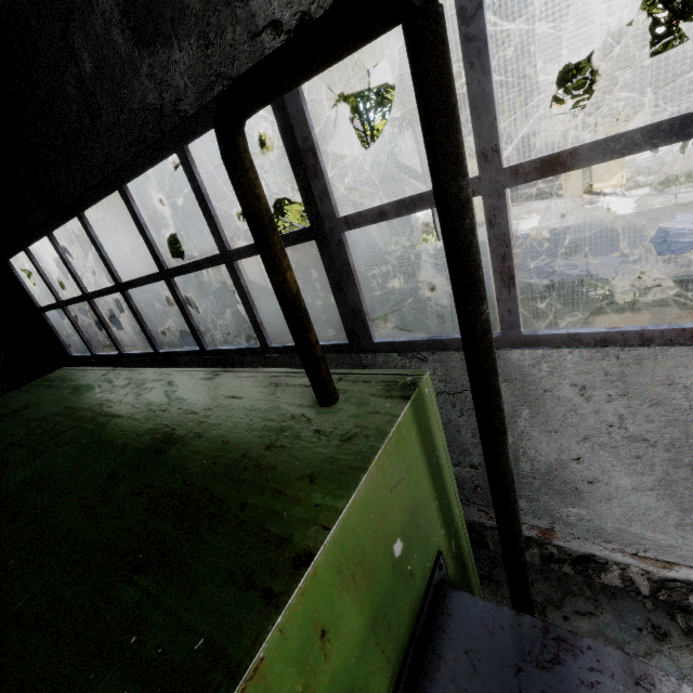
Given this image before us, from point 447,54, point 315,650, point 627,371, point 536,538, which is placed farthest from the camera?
point 536,538

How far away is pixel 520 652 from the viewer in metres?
1.60

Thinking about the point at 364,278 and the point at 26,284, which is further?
the point at 364,278

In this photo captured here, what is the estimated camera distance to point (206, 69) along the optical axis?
285 cm

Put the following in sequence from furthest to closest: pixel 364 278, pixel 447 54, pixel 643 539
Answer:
pixel 364 278, pixel 643 539, pixel 447 54

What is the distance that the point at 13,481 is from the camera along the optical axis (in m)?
2.35

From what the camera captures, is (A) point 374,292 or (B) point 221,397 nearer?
(B) point 221,397

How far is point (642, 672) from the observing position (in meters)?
1.46

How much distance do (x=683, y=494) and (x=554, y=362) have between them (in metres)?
1.38

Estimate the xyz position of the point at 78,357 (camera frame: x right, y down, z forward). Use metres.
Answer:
(-5.99, 0.25, 7.75)

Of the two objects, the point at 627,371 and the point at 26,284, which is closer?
the point at 627,371

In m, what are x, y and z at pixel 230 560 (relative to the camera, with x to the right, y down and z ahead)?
(-0.42, 0.77, 1.25)

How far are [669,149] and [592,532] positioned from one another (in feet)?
75.6

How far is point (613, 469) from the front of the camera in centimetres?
277

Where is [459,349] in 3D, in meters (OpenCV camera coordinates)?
(0.97, 0.02, 2.97)

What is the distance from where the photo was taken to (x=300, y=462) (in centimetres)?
162

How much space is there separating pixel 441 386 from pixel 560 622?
2.45 metres

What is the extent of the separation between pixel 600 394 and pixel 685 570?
1813 mm

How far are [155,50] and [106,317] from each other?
4.71 m

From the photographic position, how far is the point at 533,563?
12.2ft

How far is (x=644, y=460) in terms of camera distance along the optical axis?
2.61 meters

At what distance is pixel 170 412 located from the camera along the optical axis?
8.55 feet

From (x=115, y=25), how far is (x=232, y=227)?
52.4 feet
